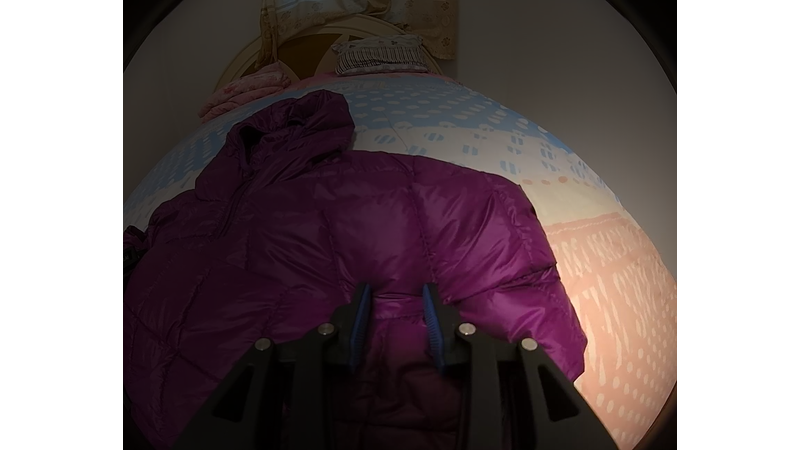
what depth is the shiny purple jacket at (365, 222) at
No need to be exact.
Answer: Estimated at 136mm.
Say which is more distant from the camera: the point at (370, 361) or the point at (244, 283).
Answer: Looks like the point at (244, 283).
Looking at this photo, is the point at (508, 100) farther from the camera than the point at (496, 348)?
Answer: yes
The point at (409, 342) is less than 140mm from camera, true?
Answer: yes
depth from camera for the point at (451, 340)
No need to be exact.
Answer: Somewhere near 71mm.
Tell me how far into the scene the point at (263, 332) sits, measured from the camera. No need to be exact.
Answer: Close to 90mm.
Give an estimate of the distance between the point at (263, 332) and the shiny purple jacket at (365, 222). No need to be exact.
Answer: Somewhere around 92mm.
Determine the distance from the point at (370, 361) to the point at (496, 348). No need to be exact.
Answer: Best guess: 55mm.
